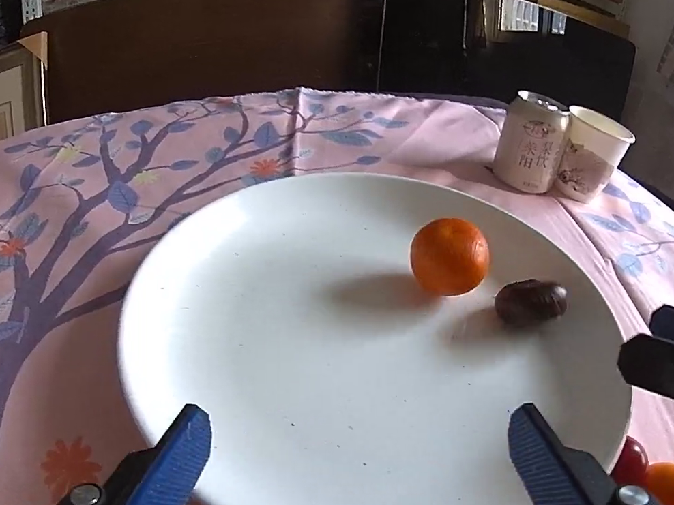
What depth does the camera see the white plate at (358, 399) at?
Answer:
0.189 m
Hey, how wide's the smooth orange fruit at (449, 252)?
Answer:
0.043 m
